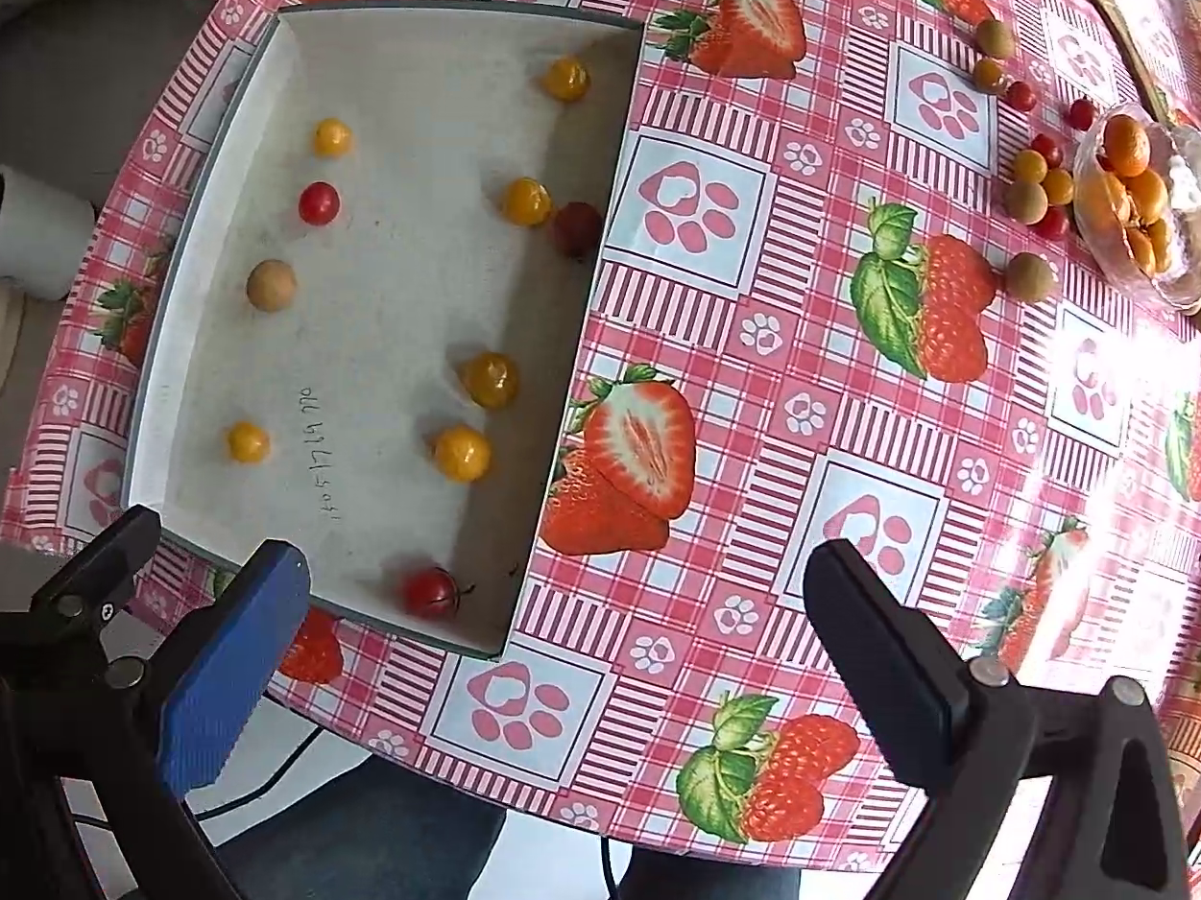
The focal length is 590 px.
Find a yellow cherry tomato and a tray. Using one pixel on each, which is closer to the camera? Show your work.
Yellow cherry tomato: pixel (459, 452), depth ≈ 23.9 cm
Tray: pixel (421, 279), depth ≈ 26.9 cm
Comparison: 23.9 < 26.9
Closer to the camera: yellow cherry tomato
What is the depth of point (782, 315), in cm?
25.5
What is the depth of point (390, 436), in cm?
26.2
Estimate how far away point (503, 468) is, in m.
0.255
